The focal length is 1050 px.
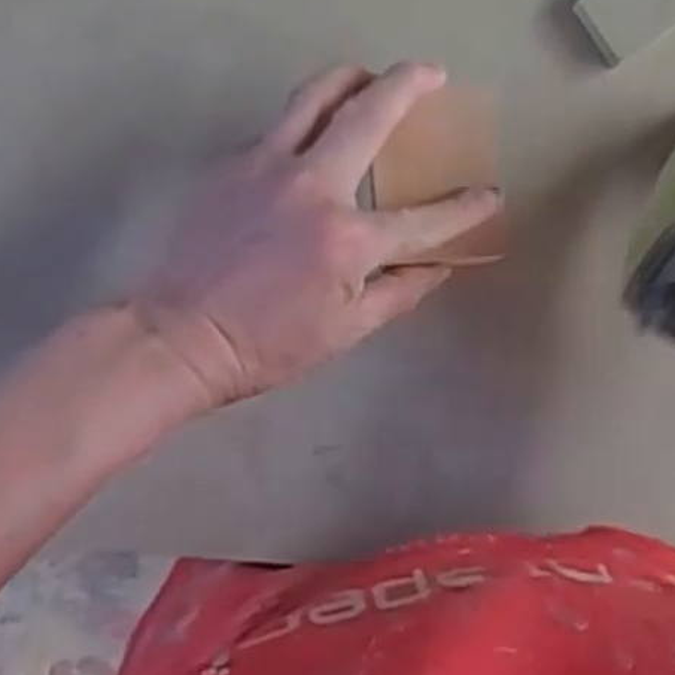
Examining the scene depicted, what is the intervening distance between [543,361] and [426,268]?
0.099m

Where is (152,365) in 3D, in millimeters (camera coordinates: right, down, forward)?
(-65, 10, 396)

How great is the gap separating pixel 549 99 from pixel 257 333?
0.680 ft

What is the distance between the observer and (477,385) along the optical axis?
20.73 inches

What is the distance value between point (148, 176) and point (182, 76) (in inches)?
2.01

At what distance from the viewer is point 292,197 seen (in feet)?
1.324

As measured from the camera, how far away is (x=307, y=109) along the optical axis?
433mm

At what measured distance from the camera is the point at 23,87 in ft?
1.692

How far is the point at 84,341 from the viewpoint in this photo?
0.397 meters

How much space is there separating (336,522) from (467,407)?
0.282ft

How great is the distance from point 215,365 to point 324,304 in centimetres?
4.6

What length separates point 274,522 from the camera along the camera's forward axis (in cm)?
53.6

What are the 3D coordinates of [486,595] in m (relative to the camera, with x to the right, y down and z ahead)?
(0.042, 0.072, 0.293)

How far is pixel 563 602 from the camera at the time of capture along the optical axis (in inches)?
11.57

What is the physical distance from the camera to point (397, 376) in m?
0.519

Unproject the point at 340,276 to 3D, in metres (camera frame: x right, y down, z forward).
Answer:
(0.002, -0.024, 0.406)

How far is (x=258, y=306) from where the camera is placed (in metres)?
0.408

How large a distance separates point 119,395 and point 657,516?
0.949ft
